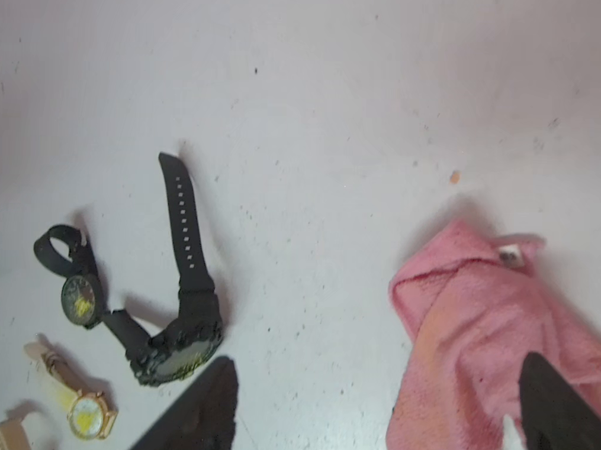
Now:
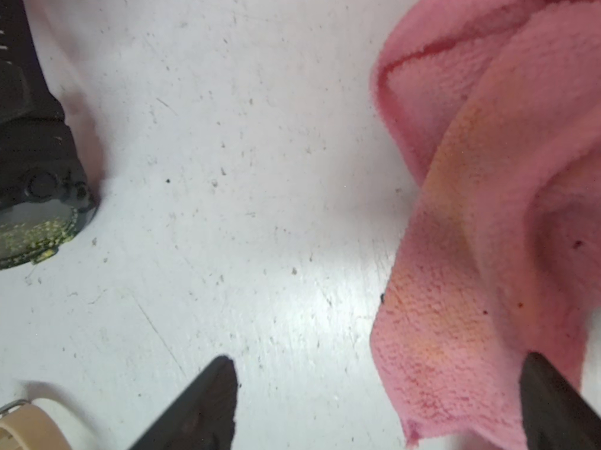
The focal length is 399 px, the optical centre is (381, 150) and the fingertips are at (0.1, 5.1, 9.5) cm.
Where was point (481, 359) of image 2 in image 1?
[447, 449]
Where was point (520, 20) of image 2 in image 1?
[455, 269]
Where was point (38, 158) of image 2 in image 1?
[204, 315]
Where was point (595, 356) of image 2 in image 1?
[507, 447]
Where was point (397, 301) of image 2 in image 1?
[401, 411]
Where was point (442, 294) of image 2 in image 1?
[425, 408]
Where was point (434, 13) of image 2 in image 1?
[417, 264]
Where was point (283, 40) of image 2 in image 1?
[343, 255]
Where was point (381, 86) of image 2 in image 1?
[393, 292]
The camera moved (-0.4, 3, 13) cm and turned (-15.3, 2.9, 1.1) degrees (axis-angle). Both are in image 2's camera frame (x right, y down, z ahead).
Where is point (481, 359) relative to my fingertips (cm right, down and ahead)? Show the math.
Same point in image 1: (447, 449)
Lens distortion: small
Corrected for the turn = (447, 449) rotated by (15.3, -2.9, -1.1) degrees = (423, 305)
Parallax in x = 423 - 481 = -58 px
Pixels from centre = 423 - 381 = 42 px
Depth = (focal length * move right - pixels from centre * move ahead) / parallax = (399 * (-0.4) - 42 * 13) / (-58) = (-159.6 - 546) / (-58) = -705.6 / (-58) = 12.2 cm
Right of the camera ~ 3.1 cm
Down from the camera ~ 6.0 cm
Offset = (right, down, depth) - fingertips = (3.1, 6.0, 12.2) - (0.1, 5.1, 9.5) = (3.0, 0.9, 2.7) cm
Is that point where the fingertips would close? no
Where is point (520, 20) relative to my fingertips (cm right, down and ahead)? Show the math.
Same point in image 1: (455, 269)
Lens distortion: small, but non-square pixels can throw off triangulation
Depth ~ 10.3 cm
Right of the camera ~ 3.6 cm
Down from the camera ~ -3.1 cm
Offset = (right, down, depth) - fingertips = (3.6, -3.1, 10.3) - (0.1, 5.1, 9.5) = (3.5, -8.2, 0.8) cm
Is that point where the fingertips would close? no
